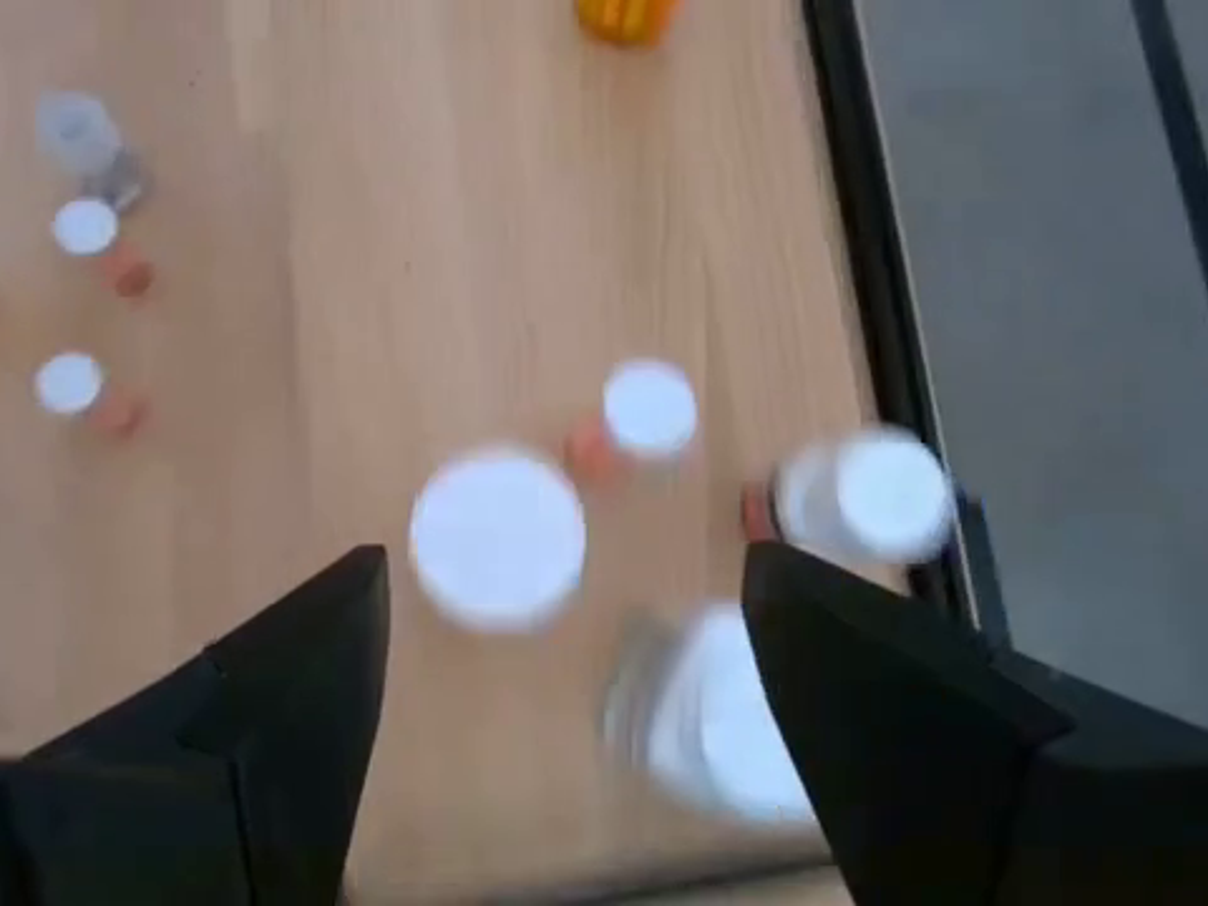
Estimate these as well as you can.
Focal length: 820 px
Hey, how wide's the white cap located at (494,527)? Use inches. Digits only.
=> 1.7
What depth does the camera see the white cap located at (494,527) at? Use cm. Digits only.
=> 20.8
